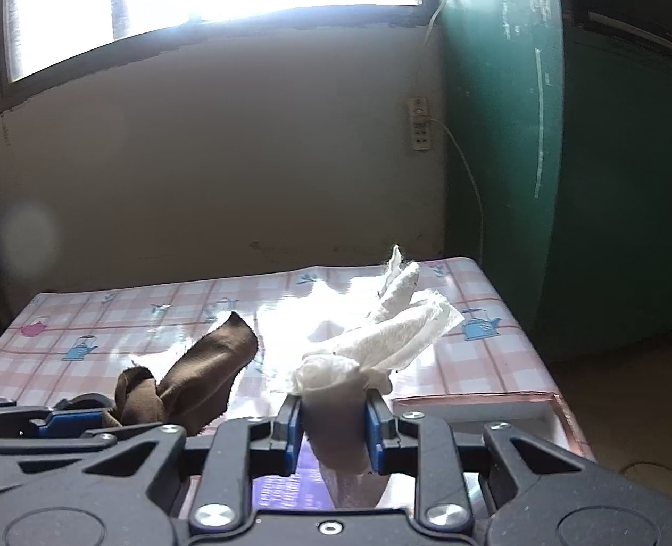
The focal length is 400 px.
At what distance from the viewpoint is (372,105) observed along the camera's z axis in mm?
1080

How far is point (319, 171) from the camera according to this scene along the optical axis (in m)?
1.155

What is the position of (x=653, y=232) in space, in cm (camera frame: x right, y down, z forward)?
(71.7, -11.0, 68.2)

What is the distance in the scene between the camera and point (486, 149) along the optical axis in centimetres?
89.4

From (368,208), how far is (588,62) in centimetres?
80.6

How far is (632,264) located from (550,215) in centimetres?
28.3

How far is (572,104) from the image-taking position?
1.821ft

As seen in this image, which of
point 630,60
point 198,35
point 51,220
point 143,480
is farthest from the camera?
point 51,220

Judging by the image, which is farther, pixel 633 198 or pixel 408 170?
pixel 408 170

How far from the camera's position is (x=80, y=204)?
1.070m

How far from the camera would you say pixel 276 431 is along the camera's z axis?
94 mm

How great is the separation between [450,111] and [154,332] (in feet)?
3.166

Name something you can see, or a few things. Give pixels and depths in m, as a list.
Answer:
- white cloth [376, 341]: 0.136 m

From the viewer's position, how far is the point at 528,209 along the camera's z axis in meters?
0.749

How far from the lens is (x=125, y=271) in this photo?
120.0 cm

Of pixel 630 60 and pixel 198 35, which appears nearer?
pixel 630 60

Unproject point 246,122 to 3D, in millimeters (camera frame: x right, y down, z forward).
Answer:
(-254, -434, 1059)

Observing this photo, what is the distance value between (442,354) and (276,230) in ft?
2.824
